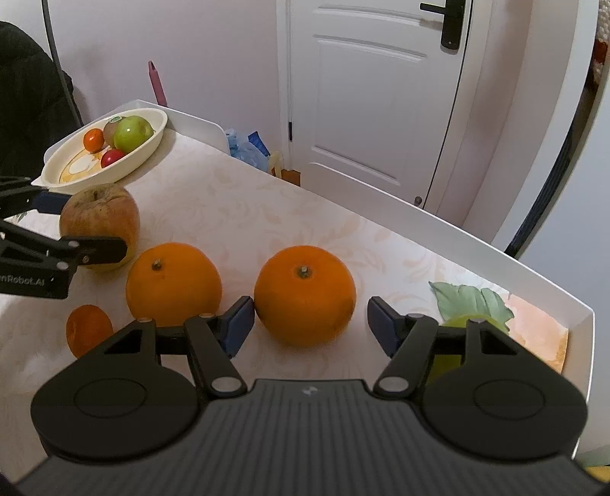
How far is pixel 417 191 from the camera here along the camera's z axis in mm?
1163

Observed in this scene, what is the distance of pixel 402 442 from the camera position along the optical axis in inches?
1.53

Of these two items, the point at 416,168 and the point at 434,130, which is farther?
the point at 416,168

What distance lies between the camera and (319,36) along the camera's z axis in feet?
3.207

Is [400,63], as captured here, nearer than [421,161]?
Yes

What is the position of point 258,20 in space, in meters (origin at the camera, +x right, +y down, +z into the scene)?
(-0.211, -0.911, 0.947)

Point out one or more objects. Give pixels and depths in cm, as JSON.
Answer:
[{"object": "orange", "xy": [305, 296], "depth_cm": 13.6}]

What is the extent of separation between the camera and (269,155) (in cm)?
142.6

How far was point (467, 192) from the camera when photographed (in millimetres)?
1003

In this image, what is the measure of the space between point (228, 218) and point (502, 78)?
94.8 centimetres

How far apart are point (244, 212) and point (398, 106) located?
0.964m

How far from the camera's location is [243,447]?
1.50 inches

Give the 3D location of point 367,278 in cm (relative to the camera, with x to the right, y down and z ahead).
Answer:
(4.1, 3.1, 19.4)

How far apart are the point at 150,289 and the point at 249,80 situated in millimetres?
1217

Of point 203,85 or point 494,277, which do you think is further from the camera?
point 203,85

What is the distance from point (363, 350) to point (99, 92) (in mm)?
975

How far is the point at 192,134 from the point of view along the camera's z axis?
0.324 m

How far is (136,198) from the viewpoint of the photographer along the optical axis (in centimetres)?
25.7
